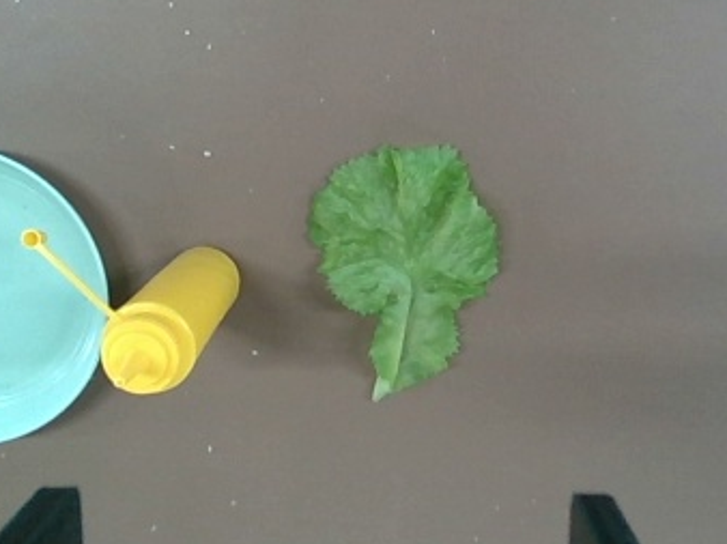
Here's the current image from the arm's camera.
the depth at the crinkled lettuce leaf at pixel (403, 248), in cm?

About 53.6 cm

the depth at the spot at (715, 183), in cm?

About 53.1 cm

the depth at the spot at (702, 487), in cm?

About 57.8 cm

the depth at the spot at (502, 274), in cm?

About 55.0 cm

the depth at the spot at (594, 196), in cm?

About 53.6 cm

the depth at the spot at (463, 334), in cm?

About 56.0 cm

